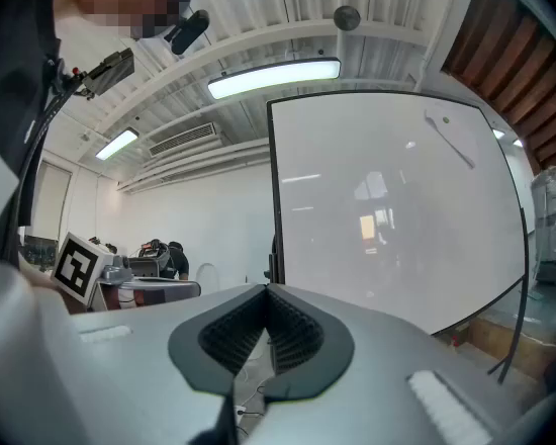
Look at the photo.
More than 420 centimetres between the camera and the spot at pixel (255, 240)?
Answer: no
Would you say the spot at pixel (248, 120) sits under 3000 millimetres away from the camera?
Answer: yes
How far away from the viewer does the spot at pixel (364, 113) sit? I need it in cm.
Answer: 42.9 centimetres
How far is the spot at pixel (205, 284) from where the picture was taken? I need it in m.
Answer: 2.163 metres
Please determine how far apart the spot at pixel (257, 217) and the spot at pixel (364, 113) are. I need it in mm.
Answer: 2040 millimetres
